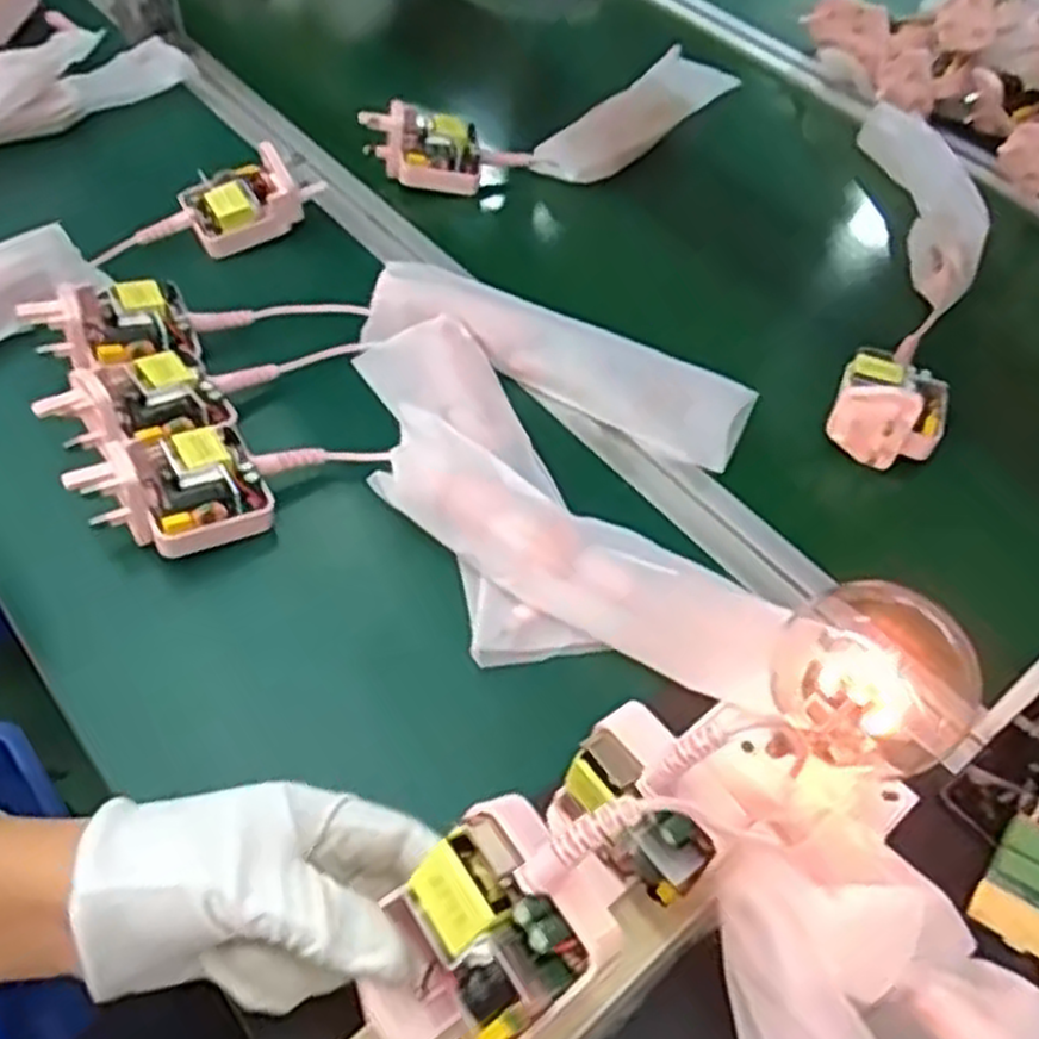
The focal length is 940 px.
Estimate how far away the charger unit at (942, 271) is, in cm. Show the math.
Opposite edges: (921, 118), (881, 471)
Actual size ≈ 23.9 cm
Size in the image = √((921 − 881)² + (471 − 118)²) = 355 px
Depth = focal length × actual size / size in the image = 940 × 23.9 / 355 = 63.3 cm
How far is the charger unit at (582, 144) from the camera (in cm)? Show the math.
Opposite edges: (365, 152), (738, 80)
Actual size ≈ 29.1 cm
Size in the image = √((738 − 365)² + (152 − 80)²) = 380 px
Depth = focal length × actual size / size in the image = 940 × 29.1 / 380 = 72.0 cm
